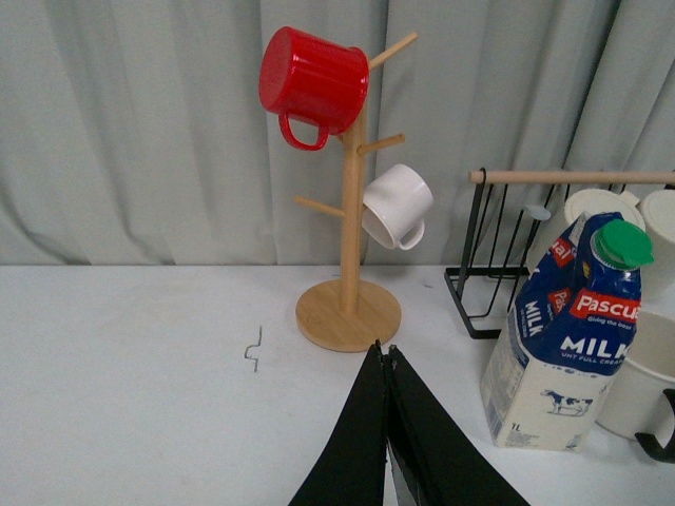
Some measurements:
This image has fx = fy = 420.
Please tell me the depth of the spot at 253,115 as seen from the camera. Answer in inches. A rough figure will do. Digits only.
18
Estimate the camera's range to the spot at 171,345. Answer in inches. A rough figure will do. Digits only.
19
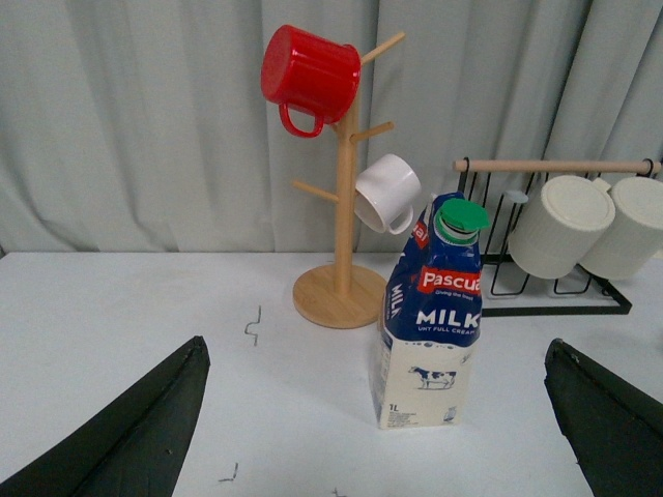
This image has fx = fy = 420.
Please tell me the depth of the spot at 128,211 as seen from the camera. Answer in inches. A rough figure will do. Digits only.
23
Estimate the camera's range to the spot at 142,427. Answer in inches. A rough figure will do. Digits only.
3
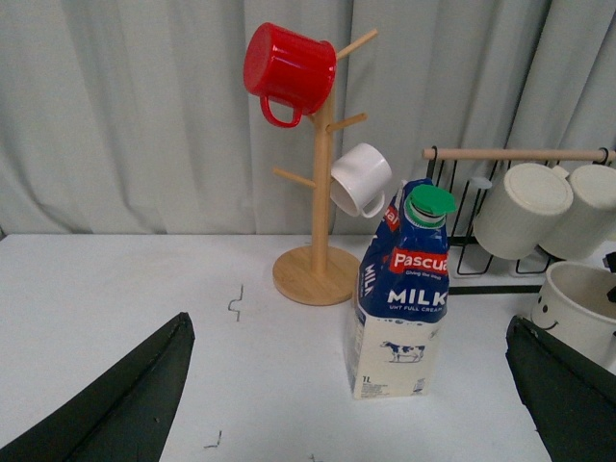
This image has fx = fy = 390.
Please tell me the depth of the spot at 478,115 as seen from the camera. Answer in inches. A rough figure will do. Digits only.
20
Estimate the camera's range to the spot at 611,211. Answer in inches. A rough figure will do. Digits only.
16
